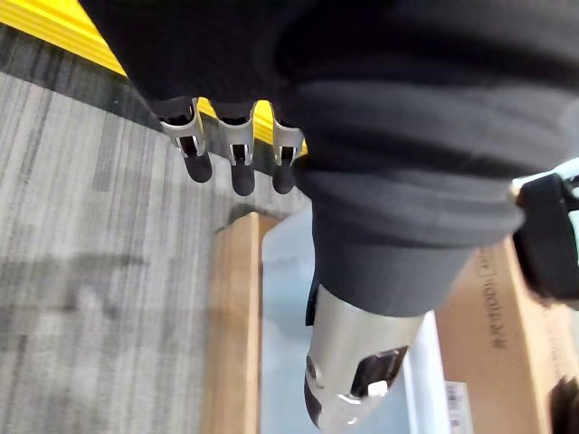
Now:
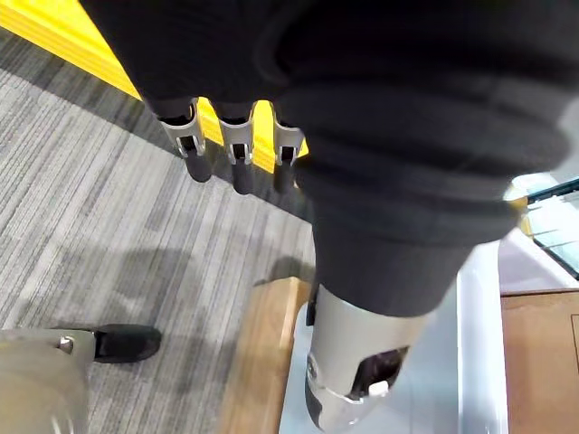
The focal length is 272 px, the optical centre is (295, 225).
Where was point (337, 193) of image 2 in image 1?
on the gripper
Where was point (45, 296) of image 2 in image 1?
[4, 266]
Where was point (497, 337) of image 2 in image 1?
hidden
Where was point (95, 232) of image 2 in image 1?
[40, 199]
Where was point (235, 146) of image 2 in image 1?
on the gripper
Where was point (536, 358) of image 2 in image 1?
hidden
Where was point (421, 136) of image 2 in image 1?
on the gripper
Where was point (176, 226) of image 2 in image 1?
[126, 185]
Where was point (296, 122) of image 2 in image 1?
on the gripper
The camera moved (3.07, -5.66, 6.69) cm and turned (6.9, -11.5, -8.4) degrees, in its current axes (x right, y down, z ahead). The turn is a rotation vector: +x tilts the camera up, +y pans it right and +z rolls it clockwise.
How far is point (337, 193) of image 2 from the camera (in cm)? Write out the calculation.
Match in image 1: it moves with the camera, so can't triangulate
Depth by eye ~ 6.1 cm
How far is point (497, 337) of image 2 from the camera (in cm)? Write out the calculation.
Match in image 1: hidden, so can't triangulate
Depth by eye ~ 19.4 cm
